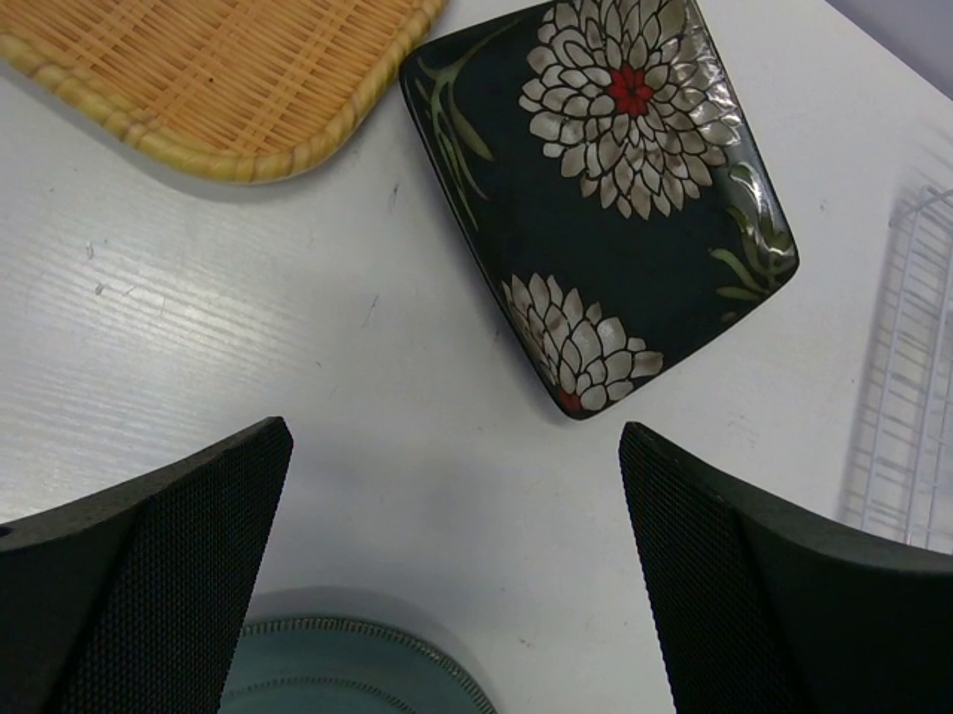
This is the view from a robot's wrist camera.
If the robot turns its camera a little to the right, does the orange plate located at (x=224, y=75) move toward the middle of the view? no
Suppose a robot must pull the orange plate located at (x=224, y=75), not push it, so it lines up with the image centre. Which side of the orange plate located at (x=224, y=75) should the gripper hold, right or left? right
